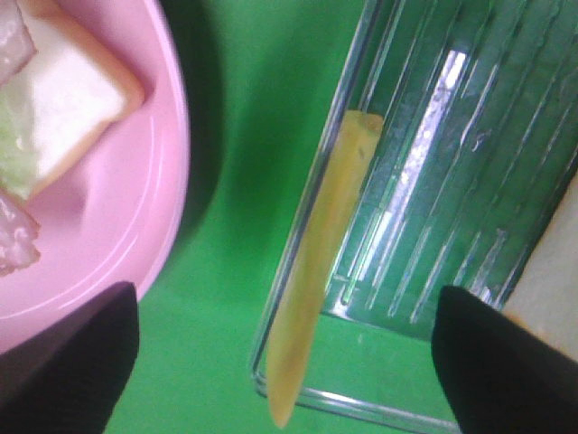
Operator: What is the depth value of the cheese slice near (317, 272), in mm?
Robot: 114 mm
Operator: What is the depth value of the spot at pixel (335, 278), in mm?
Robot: 192 mm
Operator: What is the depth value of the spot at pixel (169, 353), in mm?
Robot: 196 mm
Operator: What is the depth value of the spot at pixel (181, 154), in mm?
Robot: 144 mm
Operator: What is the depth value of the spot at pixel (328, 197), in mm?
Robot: 114 mm
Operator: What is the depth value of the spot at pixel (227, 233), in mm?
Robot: 181 mm
